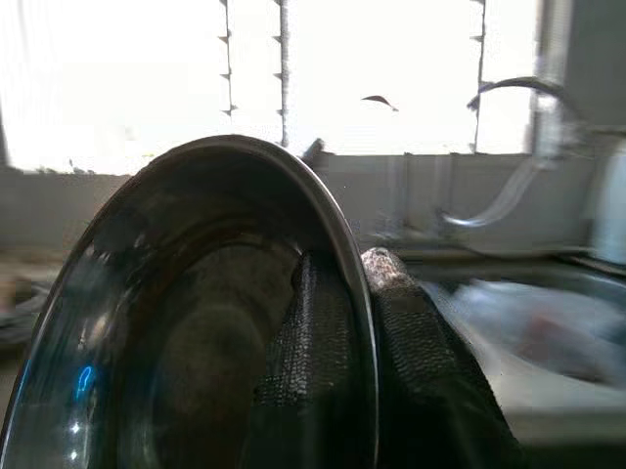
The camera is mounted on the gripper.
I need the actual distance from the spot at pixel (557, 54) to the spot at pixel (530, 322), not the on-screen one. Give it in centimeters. 62.5 cm
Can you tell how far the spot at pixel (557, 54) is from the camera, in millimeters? 836 mm
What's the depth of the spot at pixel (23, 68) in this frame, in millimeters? 861 mm
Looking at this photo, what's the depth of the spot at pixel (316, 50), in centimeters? 86.3 cm
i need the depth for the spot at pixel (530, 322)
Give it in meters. 0.528 m
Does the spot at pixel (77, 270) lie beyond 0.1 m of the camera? Yes
